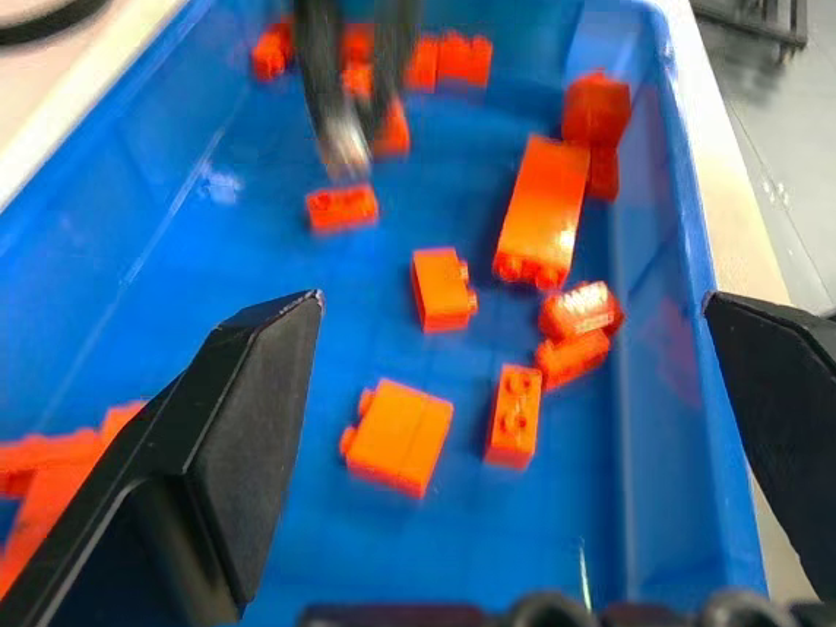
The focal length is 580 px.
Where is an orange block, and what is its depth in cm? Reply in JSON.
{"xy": [541, 222], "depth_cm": 24.0}
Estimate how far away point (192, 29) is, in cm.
24.8
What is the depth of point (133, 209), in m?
0.228
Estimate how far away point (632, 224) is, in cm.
24.8
